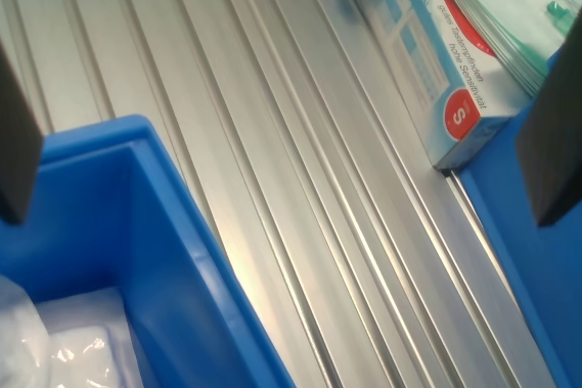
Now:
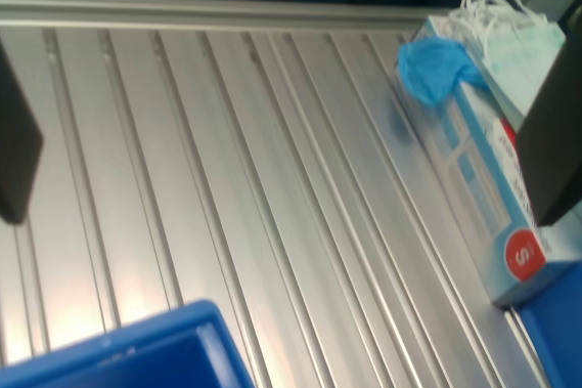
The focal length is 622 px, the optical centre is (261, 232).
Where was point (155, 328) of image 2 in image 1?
[89, 137]
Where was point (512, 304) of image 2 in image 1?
[452, 168]
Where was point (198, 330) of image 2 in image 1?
[132, 143]
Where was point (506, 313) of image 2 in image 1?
[447, 178]
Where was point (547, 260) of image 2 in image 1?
[482, 116]
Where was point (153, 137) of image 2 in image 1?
[97, 14]
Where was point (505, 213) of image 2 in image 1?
[444, 77]
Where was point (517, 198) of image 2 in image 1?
[454, 61]
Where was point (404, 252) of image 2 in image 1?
[349, 122]
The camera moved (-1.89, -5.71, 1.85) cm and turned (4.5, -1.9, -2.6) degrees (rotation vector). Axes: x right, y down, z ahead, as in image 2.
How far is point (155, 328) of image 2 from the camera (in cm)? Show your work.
Match in image 1: (89, 137)
Lens distortion: small
With the camera's turn undone = (89, 137) rotated by (-4.5, 1.9, 2.6) degrees = (116, 180)
Parallax in y = 180 − 328 = -148 px
Pixels from centre = 180 − 232 = -52 px
Depth = (focal length × move down − pixels from centre × move ahead) ÷ parallax = (622 × (-5.71) − (-52) × 1.85) ÷ (-148) = (-3551.62 − (-96.2)) ÷ (-148) = -3455.42 ÷ (-148) = 23.3 cm
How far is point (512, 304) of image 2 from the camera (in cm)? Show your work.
Match in image 1: (452, 168)
Lens distortion: small
With the camera's turn undone = (452, 168) rotated by (-4.5, 1.9, 2.6) degrees = (476, 226)
Parallax in y = 226 − 304 = -78 px
Pixels from centre = 226 − 232 = -6 px
Depth = (focal length × move down − pixels from centre × move ahead) ÷ parallax = (622 × (-5.71) − (-6) × 1.85) ÷ (-78) = (-3551.62 − (-11.1)) ÷ (-78) = -3540.52 ÷ (-78) = 45.4 cm
